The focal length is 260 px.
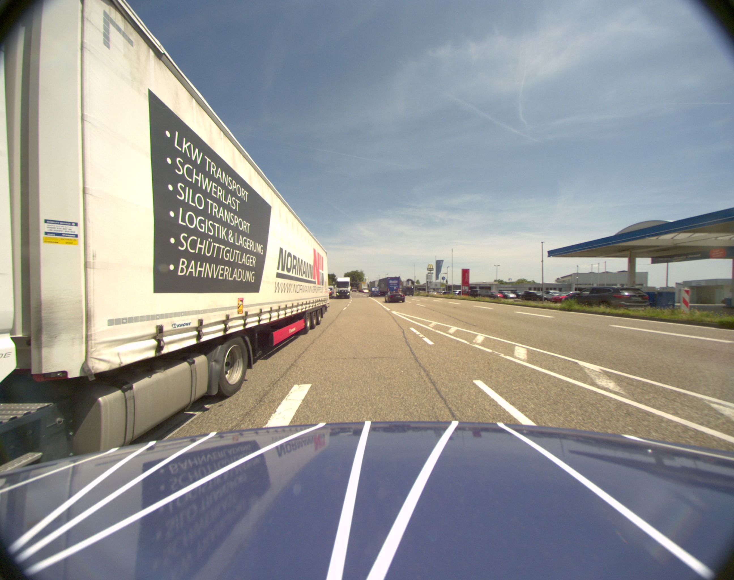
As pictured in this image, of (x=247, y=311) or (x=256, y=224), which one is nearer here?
(x=247, y=311)

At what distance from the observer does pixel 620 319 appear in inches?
438

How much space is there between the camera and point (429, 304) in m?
23.7

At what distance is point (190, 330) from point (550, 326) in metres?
11.3

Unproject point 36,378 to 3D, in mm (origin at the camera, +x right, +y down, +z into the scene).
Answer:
(-2178, 560, 1689)

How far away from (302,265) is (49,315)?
6.79 metres

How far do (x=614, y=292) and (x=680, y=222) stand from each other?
6.43 metres

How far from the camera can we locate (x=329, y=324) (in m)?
12.8

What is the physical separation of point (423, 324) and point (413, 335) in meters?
2.46

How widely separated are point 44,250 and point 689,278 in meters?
61.5

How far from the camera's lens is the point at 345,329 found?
36.2ft

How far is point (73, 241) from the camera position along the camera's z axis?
183 centimetres

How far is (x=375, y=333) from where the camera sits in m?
9.87

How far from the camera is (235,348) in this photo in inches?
160

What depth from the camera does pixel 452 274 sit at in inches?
1609

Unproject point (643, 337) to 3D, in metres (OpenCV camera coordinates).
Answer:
(7.75, 1.26, 7.26)

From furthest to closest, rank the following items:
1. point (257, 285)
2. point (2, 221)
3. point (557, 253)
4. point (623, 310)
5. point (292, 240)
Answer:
point (557, 253)
point (623, 310)
point (292, 240)
point (257, 285)
point (2, 221)

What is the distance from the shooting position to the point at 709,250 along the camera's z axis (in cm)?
1784

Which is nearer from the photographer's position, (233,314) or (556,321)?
(233,314)

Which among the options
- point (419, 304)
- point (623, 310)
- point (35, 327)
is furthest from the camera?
point (419, 304)

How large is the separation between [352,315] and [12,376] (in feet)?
50.3

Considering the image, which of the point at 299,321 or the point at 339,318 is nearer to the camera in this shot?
the point at 299,321

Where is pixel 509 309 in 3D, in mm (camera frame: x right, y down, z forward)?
(9064, 1097, 16543)
